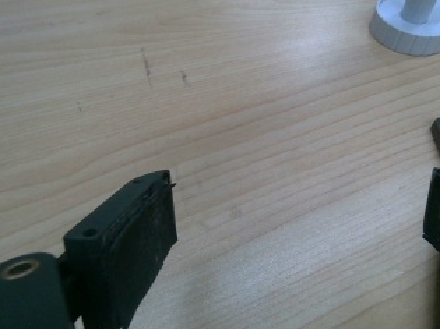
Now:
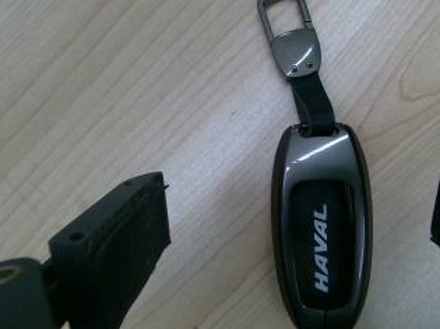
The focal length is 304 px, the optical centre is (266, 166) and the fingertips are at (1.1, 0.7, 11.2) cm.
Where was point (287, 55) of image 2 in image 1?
out of view
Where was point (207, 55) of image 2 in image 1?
[386, 140]
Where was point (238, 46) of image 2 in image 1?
[412, 143]
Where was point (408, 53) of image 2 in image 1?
out of view
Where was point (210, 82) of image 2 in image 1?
[385, 159]
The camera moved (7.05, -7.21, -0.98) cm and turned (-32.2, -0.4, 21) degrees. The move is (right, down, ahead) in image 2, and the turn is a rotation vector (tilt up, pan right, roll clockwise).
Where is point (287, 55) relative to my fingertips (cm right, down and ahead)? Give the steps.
Match in image 1: out of view, so can't triangulate
Depth by eye ≈ 13.2 cm
Right of the camera = (x − centre x) × depth ÷ focal length = (287 − 266) × 13.2 ÷ 304 = 0.9 cm
Down from the camera = (y − centre y) × depth ÷ focal length = (55 − 166) × 13.2 ÷ 304 = -4.8 cm
Offset = (right, down, depth) − fingertips = (0.9, -4.8, 13.2) − (1.1, 0.7, 11.2) = (-0.2, -5.5, 2.0) cm
Between the fingers? no
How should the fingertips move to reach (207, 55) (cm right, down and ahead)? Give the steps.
Match in image 1: (386, 140)
Lens distortion: small
With the camera's turn undone = (386, 140) rotated by (32.2, 0.4, -21) degrees = (365, -122)
Shift in y = -122 − 55 = -177 px
Pixels from centre = -122 − 166 = -288 px
Depth = (focal length × move down − pixels from centre × move ahead) ÷ shift = (304 × (-7.21) − (-288) × (-0.98)) ÷ (-177) = (-2191.84 − 282.24) ÷ (-177) = -2474.08 ÷ (-177) = 14.0 cm
Right of the camera = (x − centre x) × depth ÷ focal length = (207 − 266) × 14.0 ÷ 304 = -2.7 cm
Down from the camera = (y − centre y) × depth ÷ focal length = (55 − 166) × 14.0 ÷ 304 = -5.1 cm
Offset = (right, down, depth) − fingertips = (-2.7, -5.1, 14.0) − (1.1, 0.7, 11.2) = (-3.8, -5.8, 2.8) cm
Between the fingers? no
